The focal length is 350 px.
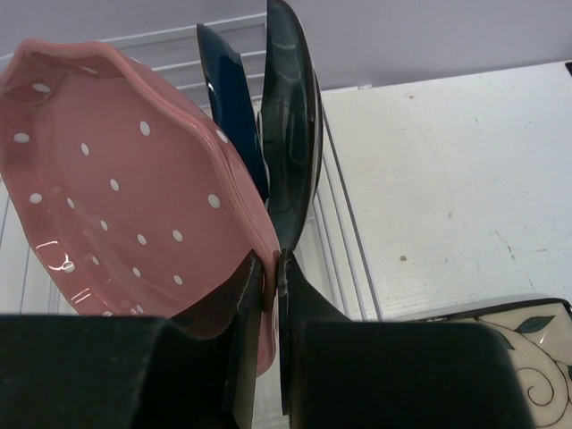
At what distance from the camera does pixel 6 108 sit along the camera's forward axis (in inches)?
7.39

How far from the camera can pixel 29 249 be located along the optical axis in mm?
370

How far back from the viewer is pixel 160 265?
193 mm

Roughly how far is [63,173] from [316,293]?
185 millimetres

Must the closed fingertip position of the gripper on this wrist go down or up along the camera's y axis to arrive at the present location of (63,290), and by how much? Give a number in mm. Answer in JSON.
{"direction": "down", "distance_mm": 30}

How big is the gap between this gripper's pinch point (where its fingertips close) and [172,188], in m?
0.06

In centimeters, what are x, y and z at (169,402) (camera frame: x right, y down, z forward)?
(-1.4, 2.2, 4.3)

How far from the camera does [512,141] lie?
404 millimetres

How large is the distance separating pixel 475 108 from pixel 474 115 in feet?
0.04

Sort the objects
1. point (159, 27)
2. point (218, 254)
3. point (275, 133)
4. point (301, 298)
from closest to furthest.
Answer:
point (301, 298) → point (218, 254) → point (275, 133) → point (159, 27)

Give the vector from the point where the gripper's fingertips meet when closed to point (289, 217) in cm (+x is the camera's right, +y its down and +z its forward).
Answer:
(0.8, -1.8, 9.1)

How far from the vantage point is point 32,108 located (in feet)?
0.63

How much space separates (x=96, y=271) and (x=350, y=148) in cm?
29.0

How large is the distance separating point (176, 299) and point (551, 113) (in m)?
0.47

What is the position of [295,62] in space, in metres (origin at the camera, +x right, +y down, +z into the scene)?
(0.005, -0.094, 0.208)

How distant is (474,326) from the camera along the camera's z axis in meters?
0.04

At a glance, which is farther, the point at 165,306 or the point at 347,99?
the point at 347,99

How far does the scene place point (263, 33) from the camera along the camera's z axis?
14.23 inches

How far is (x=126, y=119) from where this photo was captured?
0.16 m

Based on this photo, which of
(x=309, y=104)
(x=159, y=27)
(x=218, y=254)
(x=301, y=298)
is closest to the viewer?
(x=301, y=298)

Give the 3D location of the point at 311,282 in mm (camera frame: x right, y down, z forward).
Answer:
(25, 63, 352)

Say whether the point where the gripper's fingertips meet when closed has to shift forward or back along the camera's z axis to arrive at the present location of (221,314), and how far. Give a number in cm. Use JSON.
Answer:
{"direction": "back", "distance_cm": 6.9}

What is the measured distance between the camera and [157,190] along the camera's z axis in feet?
0.56

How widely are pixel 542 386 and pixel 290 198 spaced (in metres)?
0.21

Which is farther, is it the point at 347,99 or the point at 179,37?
the point at 347,99

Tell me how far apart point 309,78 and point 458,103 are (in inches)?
12.17
